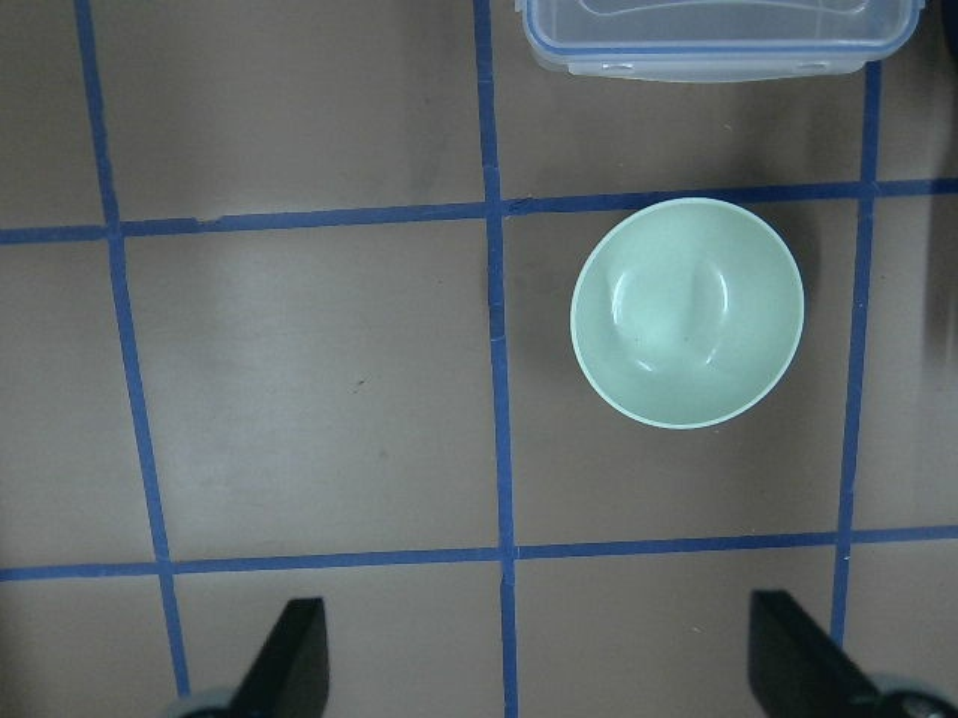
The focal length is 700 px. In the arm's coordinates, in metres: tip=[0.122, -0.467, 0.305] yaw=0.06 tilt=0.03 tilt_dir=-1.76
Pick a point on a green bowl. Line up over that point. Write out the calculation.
Green bowl: pixel (686, 320)
Where the gripper would land: (505, 378)
Error right in the picture ≈ 0.118 m
Error up in the picture ≈ 0.037 m
Picture right, in the arm's axes = (cos(yaw), sin(yaw)) = (cos(0.06), sin(0.06)) = (0.998, 0.060)
Picture up, in the arm's axes = (-sin(yaw), cos(yaw)) = (-0.060, 0.998)
Move = error right × picture right + error up × picture up = 0.118 × (0.998, 0.060) + 0.037 × (-0.060, 0.998) = (0.116, 0.044) m
Goal = tip + move = (0.122, -0.467) + (0.116, 0.044) = (0.238, -0.423) m
Distance to move = √(0.116² + 0.044²) = 0.124 m
Lined up to begin with (within 0.02 m)? 0.124 ≥ 0.02, so no
